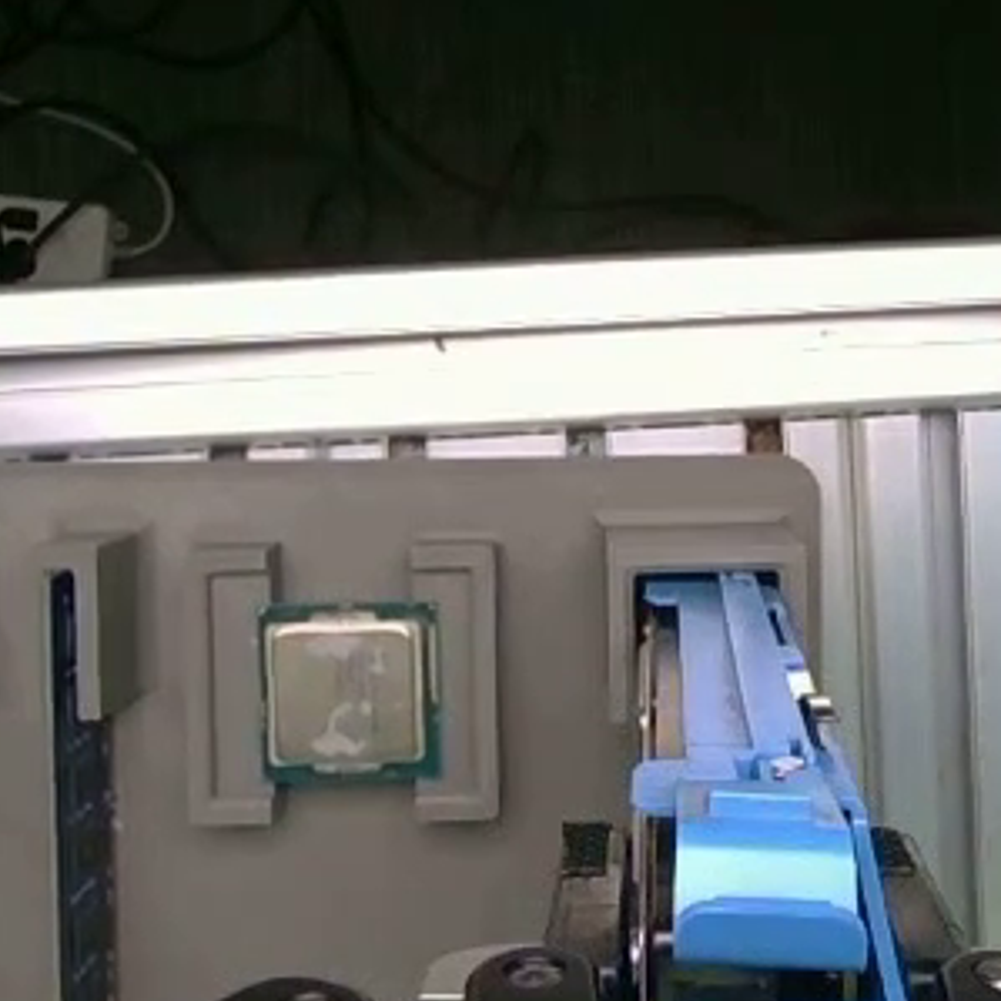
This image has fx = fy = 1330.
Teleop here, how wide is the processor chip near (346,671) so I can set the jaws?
3.5 centimetres

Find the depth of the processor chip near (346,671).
27.4 centimetres

